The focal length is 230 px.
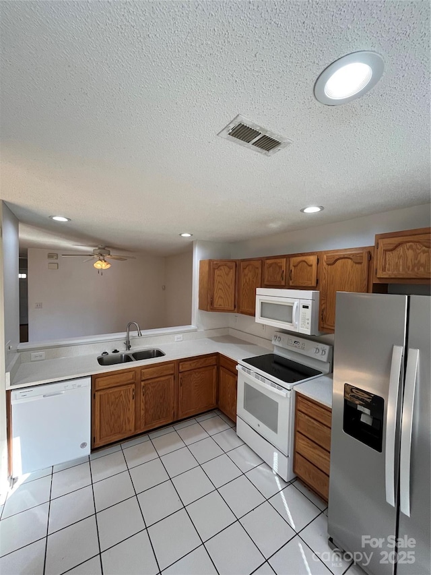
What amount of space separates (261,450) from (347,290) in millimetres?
1704

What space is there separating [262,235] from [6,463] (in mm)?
3376

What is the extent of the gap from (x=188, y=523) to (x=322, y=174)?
2472 mm

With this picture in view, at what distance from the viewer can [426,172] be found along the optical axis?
4.10 ft

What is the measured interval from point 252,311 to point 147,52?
2554 mm

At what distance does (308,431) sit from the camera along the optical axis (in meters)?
1.87

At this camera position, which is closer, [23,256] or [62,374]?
[62,374]

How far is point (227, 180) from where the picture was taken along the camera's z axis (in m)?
1.41

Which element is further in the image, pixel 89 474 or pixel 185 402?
pixel 185 402

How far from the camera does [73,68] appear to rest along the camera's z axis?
67 centimetres

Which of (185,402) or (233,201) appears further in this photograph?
(185,402)

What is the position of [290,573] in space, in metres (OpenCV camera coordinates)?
(0.45, 1.70, 1.36)

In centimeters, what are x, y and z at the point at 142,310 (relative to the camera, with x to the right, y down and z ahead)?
(-189, 59, 593)

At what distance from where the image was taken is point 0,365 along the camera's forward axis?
1.76 m

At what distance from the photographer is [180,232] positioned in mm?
2979

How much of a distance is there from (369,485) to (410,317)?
3.34 feet

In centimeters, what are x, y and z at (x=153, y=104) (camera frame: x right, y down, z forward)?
(-22, -64, 81)

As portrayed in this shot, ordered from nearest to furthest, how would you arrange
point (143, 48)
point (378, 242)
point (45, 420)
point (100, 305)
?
point (143, 48)
point (378, 242)
point (45, 420)
point (100, 305)

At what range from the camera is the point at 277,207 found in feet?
6.30

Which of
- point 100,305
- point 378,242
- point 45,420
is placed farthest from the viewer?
point 100,305

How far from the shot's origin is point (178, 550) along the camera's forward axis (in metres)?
1.47

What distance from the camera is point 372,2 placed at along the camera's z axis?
50 cm

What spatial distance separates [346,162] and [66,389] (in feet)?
8.82
